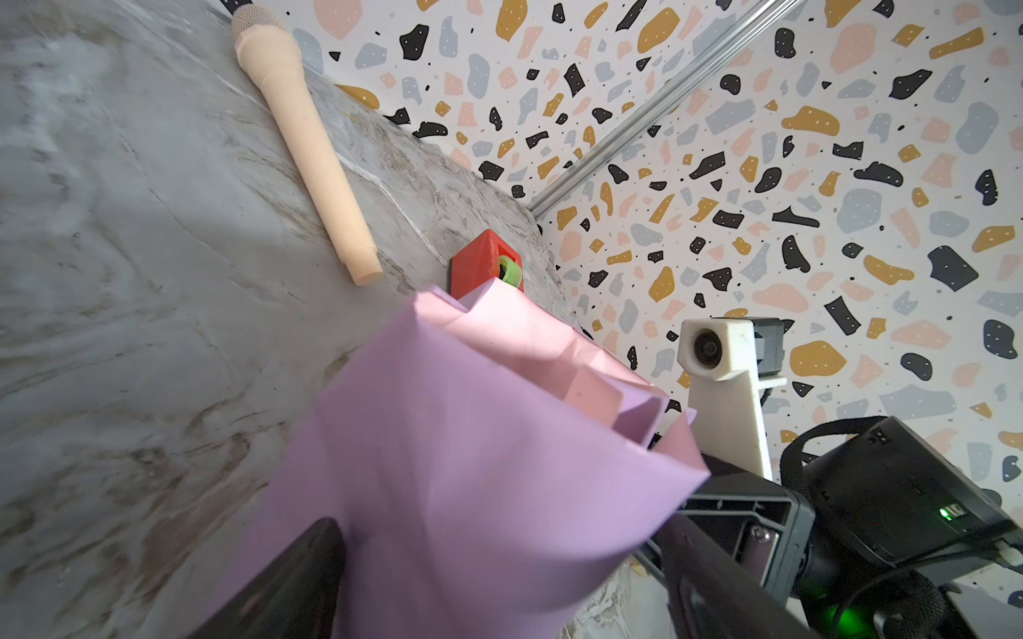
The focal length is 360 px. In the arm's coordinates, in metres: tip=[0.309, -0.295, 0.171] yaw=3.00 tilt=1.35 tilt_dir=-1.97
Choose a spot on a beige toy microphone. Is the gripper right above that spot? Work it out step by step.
Beige toy microphone: at (268, 49)
Going straight down, the gripper lands at: (248, 621)
Error right in the image: about -0.159 m (measured in the arm's xy plane; from this camera angle, the point appears right of the landing spot)
Error up in the image: about 0.333 m
Image right, in the arm's axes = (cos(yaw), sin(yaw)) = (cos(3.00), sin(3.00)) = (-0.990, 0.141)
Image up, in the arm's axes = (-sin(yaw), cos(yaw)) = (-0.141, -0.990)
Move = error right * image right + error up * image up = -0.159 * (-0.990, 0.141) + 0.333 * (-0.141, -0.990) = (0.110, -0.352) m
Goal = tip + move = (0.309, -0.295) + (0.110, -0.352) = (0.419, -0.647) m
Distance to move = sqrt(0.110^2 + (-0.352)^2) = 0.369 m
Lined up (within 0.02 m)? 0.369 >= 0.02, so no
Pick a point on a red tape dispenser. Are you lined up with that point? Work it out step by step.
Red tape dispenser: at (488, 258)
Going straight down, the gripper lands at: (248, 621)
Error right in the image: about 0.076 m
Error up in the image: about 0.288 m
Image right, in the arm's axes = (cos(yaw), sin(yaw)) = (cos(3.00), sin(3.00)) = (-0.990, 0.141)
Image up, in the arm's axes = (-sin(yaw), cos(yaw)) = (-0.141, -0.990)
Move = error right * image right + error up * image up = 0.076 * (-0.990, 0.141) + 0.288 * (-0.141, -0.990) = (-0.116, -0.274) m
Goal = tip + move = (0.309, -0.295) + (-0.116, -0.274) = (0.193, -0.569) m
Distance to move = sqrt((-0.116)^2 + (-0.274)^2) = 0.298 m
Lined up (within 0.02 m)? 0.298 >= 0.02, so no
